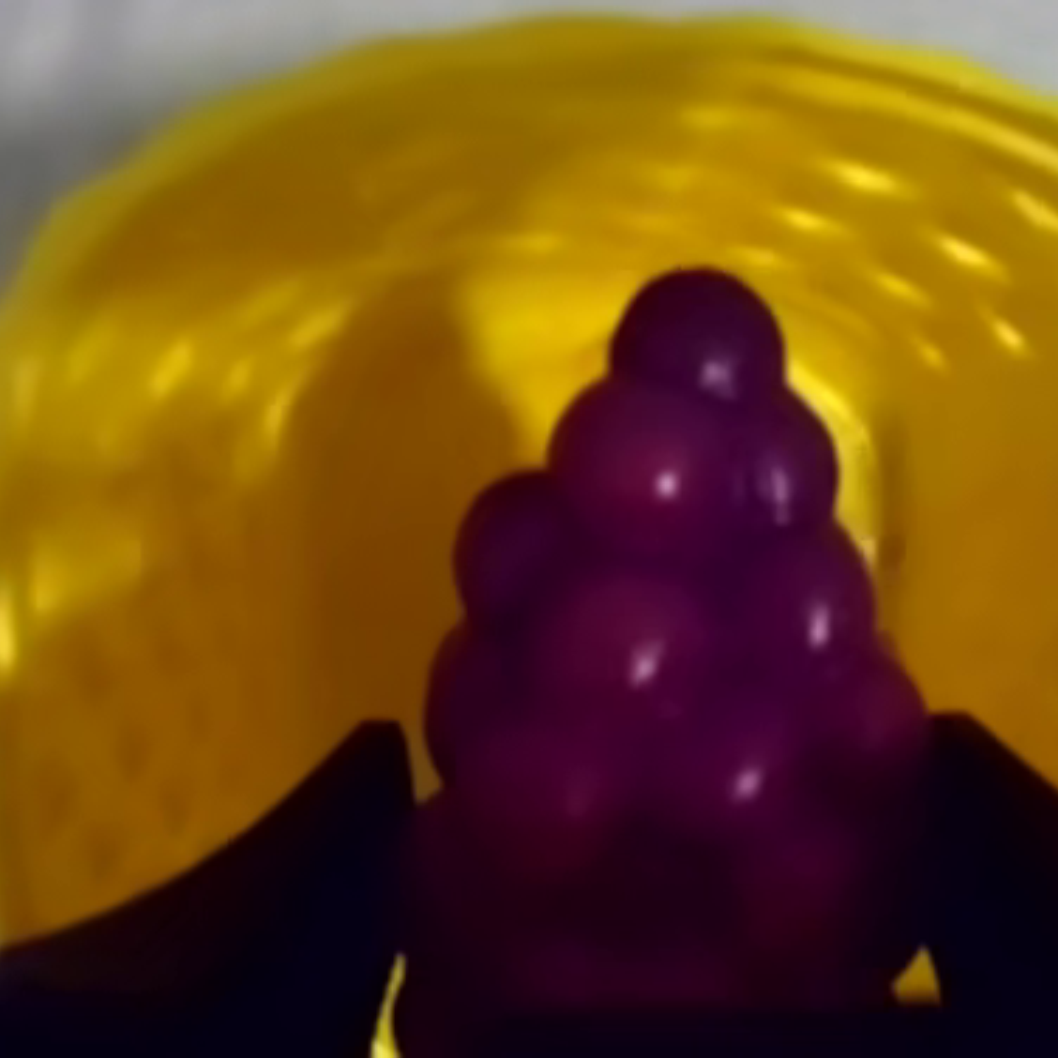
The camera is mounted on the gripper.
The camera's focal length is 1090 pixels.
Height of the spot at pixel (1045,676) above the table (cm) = 4
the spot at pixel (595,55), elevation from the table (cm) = 10
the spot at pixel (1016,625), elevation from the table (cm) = 3
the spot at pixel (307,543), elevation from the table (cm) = 0
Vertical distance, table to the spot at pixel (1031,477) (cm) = 4
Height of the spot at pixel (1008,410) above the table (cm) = 4
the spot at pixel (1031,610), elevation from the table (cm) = 3
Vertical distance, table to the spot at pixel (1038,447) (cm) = 4
